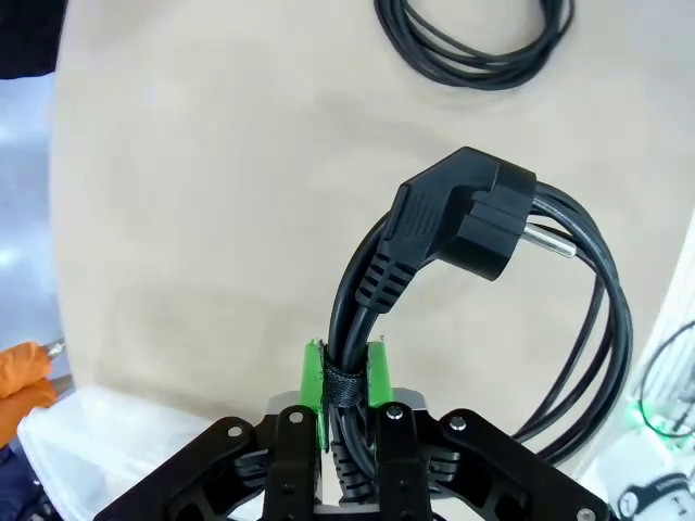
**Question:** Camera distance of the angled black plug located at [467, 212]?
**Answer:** ~111 millimetres

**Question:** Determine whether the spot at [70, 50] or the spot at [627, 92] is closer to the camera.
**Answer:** the spot at [627, 92]

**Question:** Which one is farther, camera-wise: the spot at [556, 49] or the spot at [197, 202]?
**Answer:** the spot at [197, 202]

